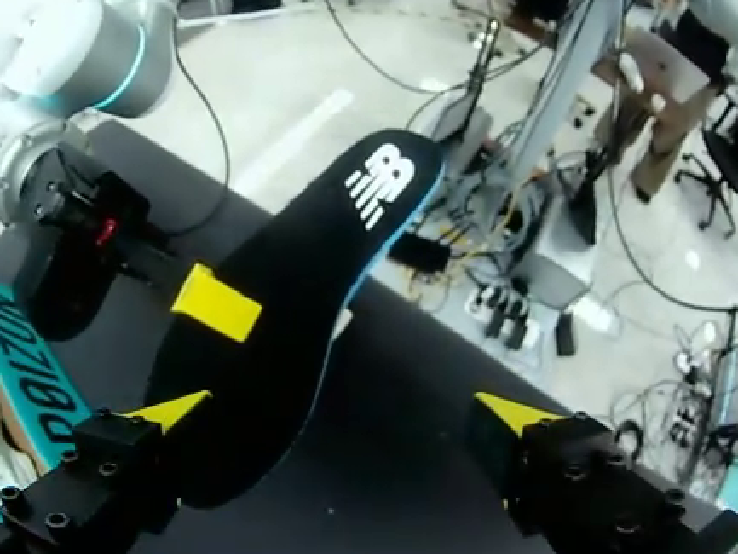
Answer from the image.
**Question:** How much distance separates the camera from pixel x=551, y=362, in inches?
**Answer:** About 46.9 inches

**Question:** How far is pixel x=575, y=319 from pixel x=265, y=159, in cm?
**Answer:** About 148.5 centimetres

